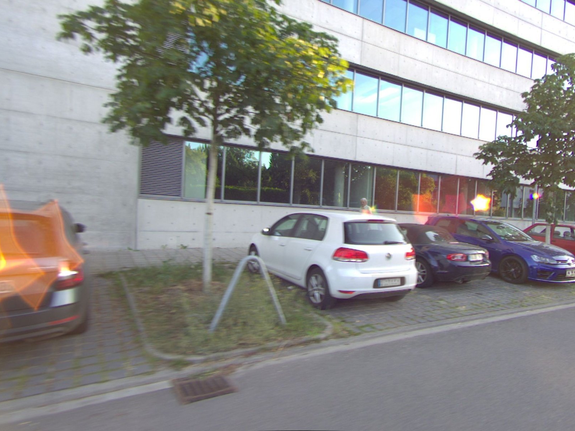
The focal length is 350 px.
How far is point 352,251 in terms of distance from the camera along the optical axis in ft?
16.9

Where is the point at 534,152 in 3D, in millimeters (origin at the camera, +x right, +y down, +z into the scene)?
(7851, -1928, 10893)

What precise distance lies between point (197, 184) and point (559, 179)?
24.7 metres

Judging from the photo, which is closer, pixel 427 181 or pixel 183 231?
pixel 183 231

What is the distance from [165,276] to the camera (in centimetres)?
645

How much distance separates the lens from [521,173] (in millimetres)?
10369

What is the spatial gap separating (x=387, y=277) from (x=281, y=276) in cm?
213

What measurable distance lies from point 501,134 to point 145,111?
1136 cm

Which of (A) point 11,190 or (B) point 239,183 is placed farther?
(B) point 239,183

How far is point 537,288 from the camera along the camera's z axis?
24.8 feet

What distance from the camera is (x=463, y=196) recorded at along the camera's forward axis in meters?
23.8

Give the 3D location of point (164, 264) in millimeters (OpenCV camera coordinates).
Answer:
(-2465, 942, 7226)

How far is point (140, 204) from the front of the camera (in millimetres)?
10082

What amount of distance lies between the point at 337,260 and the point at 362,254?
1.27 ft

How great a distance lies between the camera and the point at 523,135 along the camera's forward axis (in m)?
9.35

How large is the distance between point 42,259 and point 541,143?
1290cm

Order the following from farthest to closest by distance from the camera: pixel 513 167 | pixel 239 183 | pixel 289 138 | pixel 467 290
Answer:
pixel 239 183 → pixel 513 167 → pixel 467 290 → pixel 289 138

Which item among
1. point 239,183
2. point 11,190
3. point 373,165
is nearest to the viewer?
point 11,190

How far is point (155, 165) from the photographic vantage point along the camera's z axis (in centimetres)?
1059

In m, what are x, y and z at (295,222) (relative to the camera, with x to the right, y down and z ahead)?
(0.15, 0.12, 6.30)

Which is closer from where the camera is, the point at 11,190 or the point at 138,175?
the point at 11,190

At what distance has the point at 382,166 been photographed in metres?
14.5

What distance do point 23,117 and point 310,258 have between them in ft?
26.1
